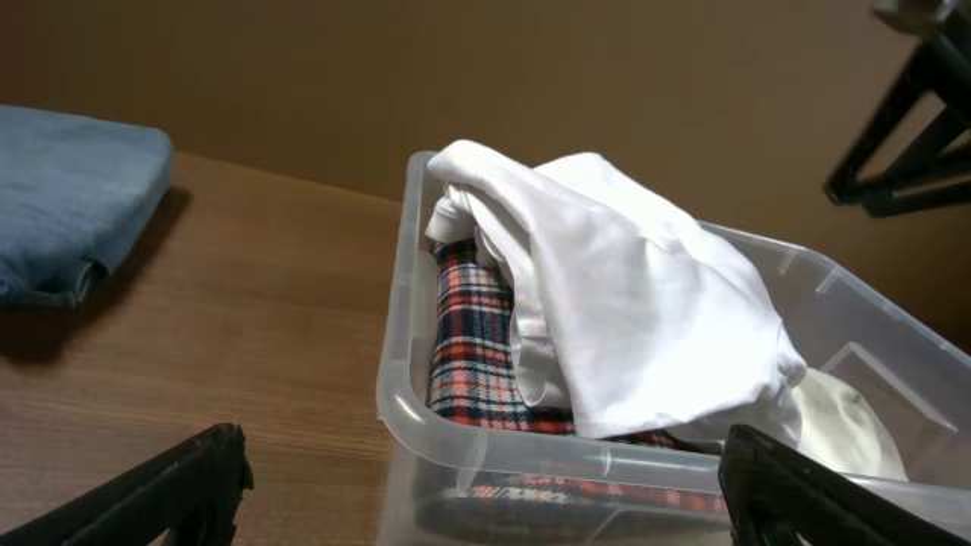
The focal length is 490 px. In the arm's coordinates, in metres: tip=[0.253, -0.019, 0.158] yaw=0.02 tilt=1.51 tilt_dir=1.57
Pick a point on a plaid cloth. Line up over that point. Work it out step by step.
Plaid cloth: pixel (474, 393)
Spot straight below the gripper: below the image
Error right in the image ≈ 0.013 m
Error up in the image ≈ 0.081 m
Image right, in the arm's axes = (cos(yaw), sin(yaw)) = (cos(0.02), sin(0.02)) = (1.000, 0.020)
Image up, in the arm's axes = (-sin(yaw), cos(yaw)) = (-0.020, 1.000)
Move = error right × image right + error up × image up = 0.013 × (1.000, 0.020) + 0.081 × (-0.020, 1.000) = (0.011, 0.081) m
Goal = tip + move = (0.253, -0.019) + (0.011, 0.081) = (0.264, 0.062) m
Length of the move = √(0.011² + 0.081²) = 0.082 m
Already lined up (within 0.02 m)? 0.082 ≥ 0.02, so no
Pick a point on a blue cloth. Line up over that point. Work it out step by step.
Blue cloth: pixel (82, 164)
Spot straight below the gripper: below the image
Error right in the image ≈ -0.294 m
Error up in the image ≈ 0.308 m
Image right, in the arm's axes = (cos(yaw), sin(yaw)) = (cos(0.02), sin(0.02)) = (1.000, 0.020)
Image up, in the arm's axes = (-sin(yaw), cos(yaw)) = (-0.020, 1.000)
Move = error right × image right + error up × image up = -0.294 × (1.000, 0.020) + 0.308 × (-0.020, 1.000) = (-0.300, 0.302) m
Goal = tip + move = (0.253, -0.019) + (-0.300, 0.302) = (-0.047, 0.283) m
Length of the move = √((-0.300)² + 0.302²) = 0.426 m
Already lined up (within 0.02 m)? 0.426 ≥ 0.02, so no
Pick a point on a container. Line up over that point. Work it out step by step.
Container: pixel (861, 340)
Spot straight below the gripper: below the image
Error right in the image ≈ 0.327 m
Error up in the image ≈ 0.243 m
Image right, in the arm's axes = (cos(yaw), sin(yaw)) = (cos(0.02), sin(0.02)) = (1.000, 0.020)
Image up, in the arm's axes = (-sin(yaw), cos(yaw)) = (-0.020, 1.000)
Move = error right × image right + error up × image up = 0.327 × (1.000, 0.020) + 0.243 × (-0.020, 1.000) = (0.322, 0.250) m
Goal = tip + move = (0.253, -0.019) + (0.322, 0.250) = (0.575, 0.231) m
Length of the move = √(0.322² + 0.250²) = 0.408 m
Already lined up (within 0.02 m)? 0.408 ≥ 0.02, so no
